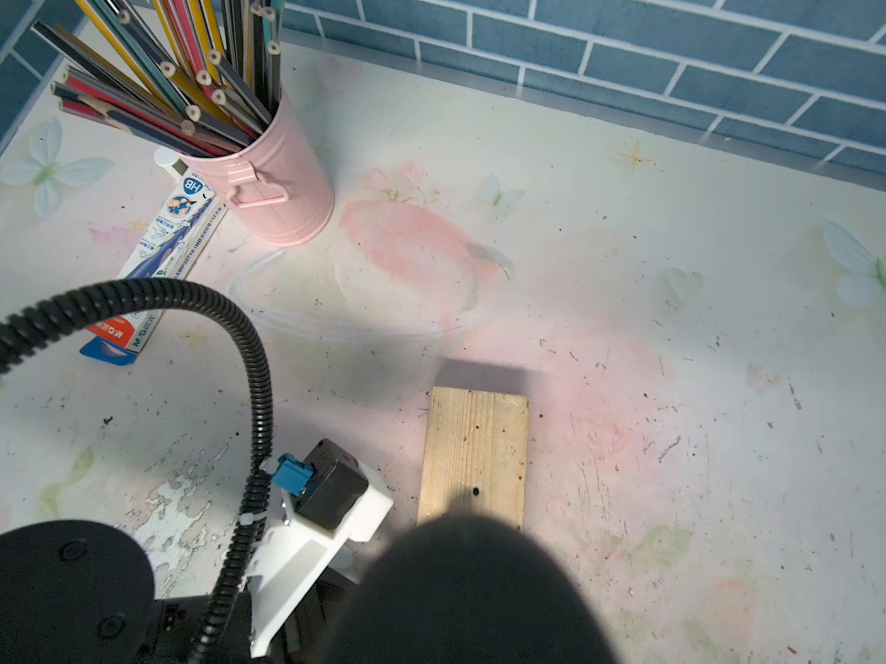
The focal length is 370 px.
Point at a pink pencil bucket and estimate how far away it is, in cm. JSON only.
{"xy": [272, 183], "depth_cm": 29.2}
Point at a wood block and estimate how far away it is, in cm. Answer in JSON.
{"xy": [478, 423], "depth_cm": 29.6}
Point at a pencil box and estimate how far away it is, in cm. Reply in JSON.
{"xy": [186, 219], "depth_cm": 37.0}
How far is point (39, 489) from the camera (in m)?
0.324
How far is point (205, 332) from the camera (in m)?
0.356
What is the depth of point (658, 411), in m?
0.335
